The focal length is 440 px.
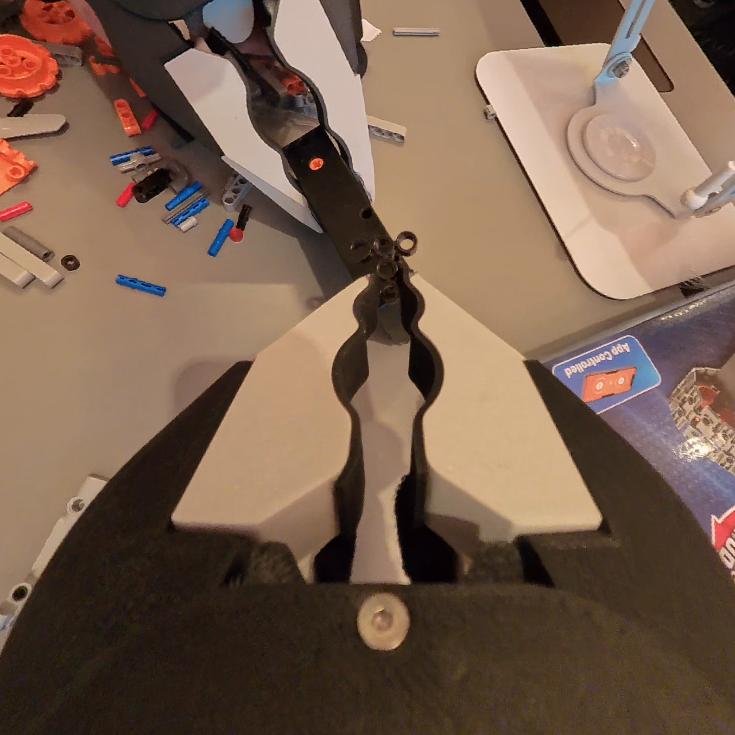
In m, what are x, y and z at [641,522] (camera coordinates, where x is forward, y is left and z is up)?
(0.065, -0.041, -0.022)

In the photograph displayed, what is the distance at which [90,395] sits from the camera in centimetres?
22.2

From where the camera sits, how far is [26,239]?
229 millimetres

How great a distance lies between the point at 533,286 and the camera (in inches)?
10.94

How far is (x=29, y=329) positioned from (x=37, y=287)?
0.075 feet

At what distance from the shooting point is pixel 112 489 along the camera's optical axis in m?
0.07

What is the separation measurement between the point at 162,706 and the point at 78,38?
0.36 meters

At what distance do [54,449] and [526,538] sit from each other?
0.22 m

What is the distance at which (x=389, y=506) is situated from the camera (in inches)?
9.08

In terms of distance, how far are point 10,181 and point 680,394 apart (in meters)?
0.36

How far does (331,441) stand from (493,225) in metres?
0.25

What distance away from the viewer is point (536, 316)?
0.27m

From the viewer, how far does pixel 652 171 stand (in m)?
0.31

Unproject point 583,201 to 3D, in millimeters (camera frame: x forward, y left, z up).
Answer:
(299, -159, 122)

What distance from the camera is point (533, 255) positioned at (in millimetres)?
284

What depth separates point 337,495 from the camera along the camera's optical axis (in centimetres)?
7.3

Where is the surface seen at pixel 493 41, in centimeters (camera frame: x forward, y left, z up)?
(33.4, -10.7, 27.4)
